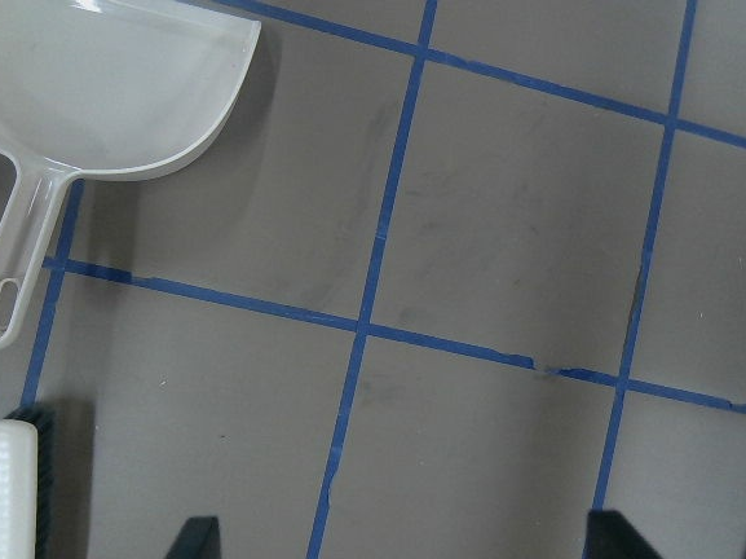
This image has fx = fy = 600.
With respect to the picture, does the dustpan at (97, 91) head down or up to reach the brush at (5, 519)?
down
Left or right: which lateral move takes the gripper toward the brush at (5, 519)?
left
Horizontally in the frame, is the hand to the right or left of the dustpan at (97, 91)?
right
